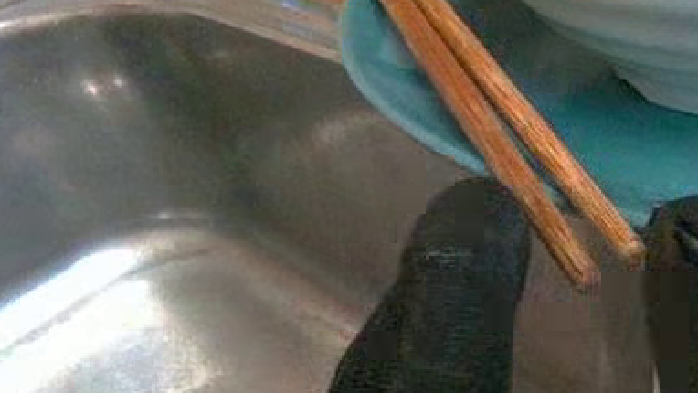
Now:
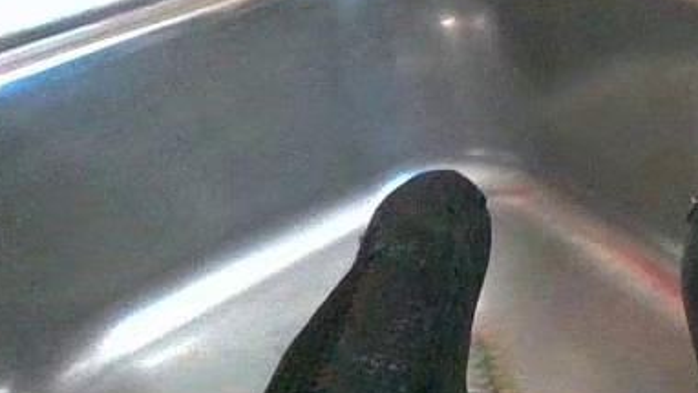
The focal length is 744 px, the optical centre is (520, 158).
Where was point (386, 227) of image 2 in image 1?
on the gripper
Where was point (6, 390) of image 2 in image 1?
out of view
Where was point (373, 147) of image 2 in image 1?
[45, 226]
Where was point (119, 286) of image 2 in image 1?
out of view
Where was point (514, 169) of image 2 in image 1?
[217, 228]
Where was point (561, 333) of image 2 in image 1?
out of view
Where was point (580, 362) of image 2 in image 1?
out of view
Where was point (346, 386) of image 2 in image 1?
on the gripper
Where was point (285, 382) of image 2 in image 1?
on the gripper
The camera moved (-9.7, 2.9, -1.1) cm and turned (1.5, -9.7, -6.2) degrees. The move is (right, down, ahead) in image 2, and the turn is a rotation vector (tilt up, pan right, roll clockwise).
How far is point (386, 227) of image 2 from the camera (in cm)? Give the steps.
Match in image 1: it moves with the camera, so can't triangulate
Depth ~ 8.5 cm
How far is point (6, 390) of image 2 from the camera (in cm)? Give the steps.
Match in image 1: out of view, so can't triangulate
Depth ~ 32.7 cm
